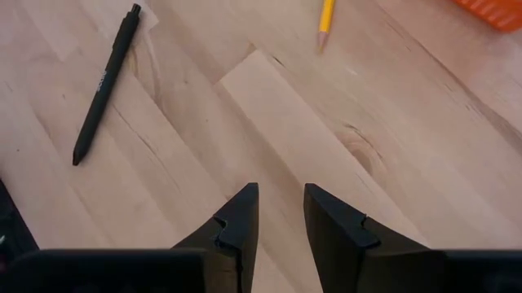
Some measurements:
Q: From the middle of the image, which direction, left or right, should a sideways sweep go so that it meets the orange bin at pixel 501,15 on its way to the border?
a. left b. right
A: b. right
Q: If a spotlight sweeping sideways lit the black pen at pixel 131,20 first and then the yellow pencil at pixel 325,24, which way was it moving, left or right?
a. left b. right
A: b. right
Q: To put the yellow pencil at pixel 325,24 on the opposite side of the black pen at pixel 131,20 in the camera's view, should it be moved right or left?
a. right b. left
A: b. left
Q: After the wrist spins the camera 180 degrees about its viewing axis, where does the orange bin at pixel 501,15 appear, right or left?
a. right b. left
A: b. left
